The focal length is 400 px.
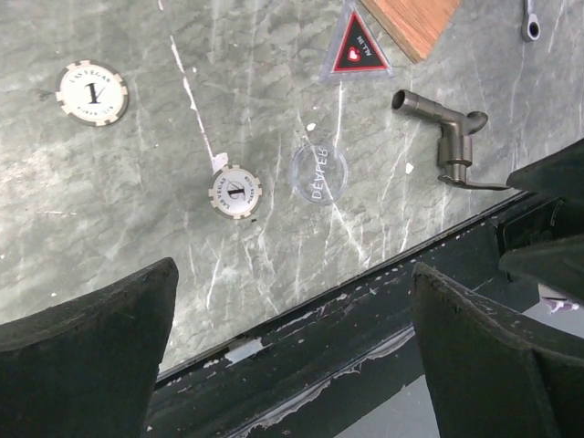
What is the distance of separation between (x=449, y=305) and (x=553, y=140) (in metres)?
0.452

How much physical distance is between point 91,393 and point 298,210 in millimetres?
237

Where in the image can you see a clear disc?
[318,172]

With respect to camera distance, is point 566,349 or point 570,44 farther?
point 570,44

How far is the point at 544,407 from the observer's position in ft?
0.204

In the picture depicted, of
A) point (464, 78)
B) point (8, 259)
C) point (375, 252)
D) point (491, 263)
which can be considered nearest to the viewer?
point (8, 259)

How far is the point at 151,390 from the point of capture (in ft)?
0.417

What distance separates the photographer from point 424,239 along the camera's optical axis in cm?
37.6

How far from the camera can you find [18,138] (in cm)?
23.9

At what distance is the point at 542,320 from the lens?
1.511 ft

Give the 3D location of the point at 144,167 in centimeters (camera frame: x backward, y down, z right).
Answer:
(-26.9, -3.4, -9.9)

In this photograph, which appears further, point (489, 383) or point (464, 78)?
point (464, 78)

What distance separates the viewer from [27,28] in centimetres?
23.7

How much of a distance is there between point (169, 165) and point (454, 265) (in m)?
0.289

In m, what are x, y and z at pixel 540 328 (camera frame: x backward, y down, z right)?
(-0.085, 0.024, 0.055)

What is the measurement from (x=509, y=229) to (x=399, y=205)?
146mm

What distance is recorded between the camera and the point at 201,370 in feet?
0.963

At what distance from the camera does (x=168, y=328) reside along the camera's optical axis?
143mm
